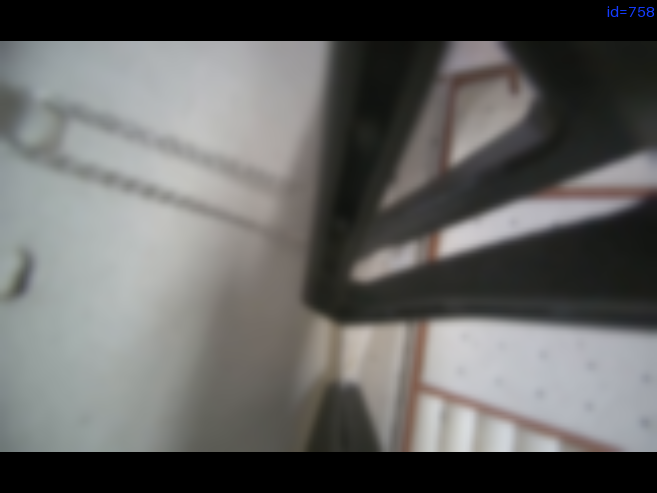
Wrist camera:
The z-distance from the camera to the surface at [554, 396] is 8.7 centimetres.
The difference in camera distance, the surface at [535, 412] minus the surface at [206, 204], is 2.3 centimetres.
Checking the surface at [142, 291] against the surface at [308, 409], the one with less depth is the surface at [142, 291].
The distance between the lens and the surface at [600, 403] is 8.2 centimetres.
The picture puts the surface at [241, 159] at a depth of 7.0 centimetres.
